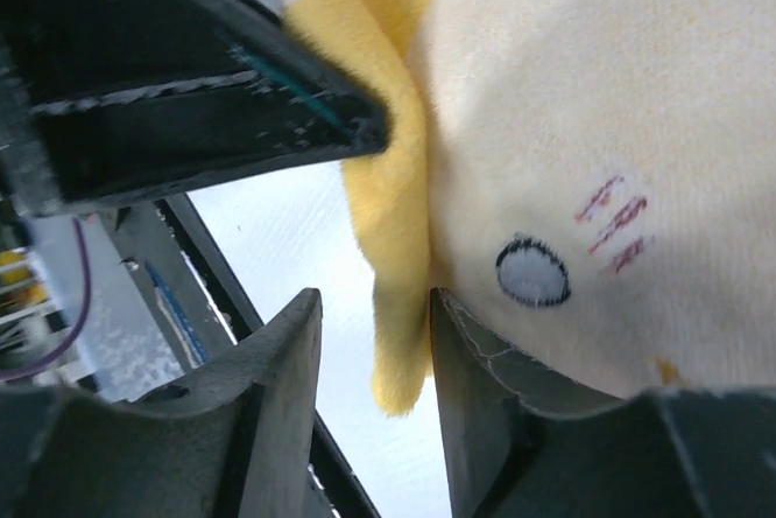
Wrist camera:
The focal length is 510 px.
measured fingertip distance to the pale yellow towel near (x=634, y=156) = 79 millimetres
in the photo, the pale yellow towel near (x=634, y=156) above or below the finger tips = above
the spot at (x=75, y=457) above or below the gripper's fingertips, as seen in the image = below
